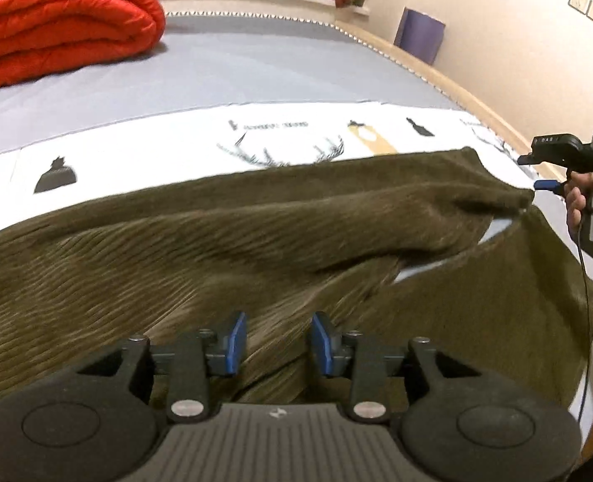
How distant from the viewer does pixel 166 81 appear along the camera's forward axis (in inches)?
18.07

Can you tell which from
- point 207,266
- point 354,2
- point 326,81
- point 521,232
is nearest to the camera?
point 207,266

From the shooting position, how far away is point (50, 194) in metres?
0.25

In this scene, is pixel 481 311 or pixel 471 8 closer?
pixel 481 311

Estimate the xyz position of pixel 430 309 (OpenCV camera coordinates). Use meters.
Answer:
(0.121, 0.061, 0.257)

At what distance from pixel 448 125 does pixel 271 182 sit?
528 mm

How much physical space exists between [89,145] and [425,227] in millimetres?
398

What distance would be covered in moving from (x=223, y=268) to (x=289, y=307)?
0.06m

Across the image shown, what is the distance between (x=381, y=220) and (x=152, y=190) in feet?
0.70

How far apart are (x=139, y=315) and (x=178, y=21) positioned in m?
1.03

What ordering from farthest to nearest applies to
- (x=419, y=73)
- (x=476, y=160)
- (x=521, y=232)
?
(x=419, y=73)
(x=476, y=160)
(x=521, y=232)

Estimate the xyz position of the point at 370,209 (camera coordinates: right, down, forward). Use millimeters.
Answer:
(65, -27, 267)

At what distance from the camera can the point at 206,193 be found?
0.28m

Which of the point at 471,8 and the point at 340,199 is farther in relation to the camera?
the point at 471,8

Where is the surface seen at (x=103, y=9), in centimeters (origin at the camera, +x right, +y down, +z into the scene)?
(-35.7, -44.1, 37.6)

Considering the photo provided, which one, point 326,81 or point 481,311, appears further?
point 326,81

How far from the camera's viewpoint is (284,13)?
1.04m

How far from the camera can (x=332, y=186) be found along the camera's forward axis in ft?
1.11

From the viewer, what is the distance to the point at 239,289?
8.73 inches

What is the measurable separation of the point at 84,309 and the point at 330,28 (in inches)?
54.20

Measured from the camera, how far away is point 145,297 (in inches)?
7.91

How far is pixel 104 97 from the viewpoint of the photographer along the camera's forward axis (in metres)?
0.40

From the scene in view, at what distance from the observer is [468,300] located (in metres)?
0.28
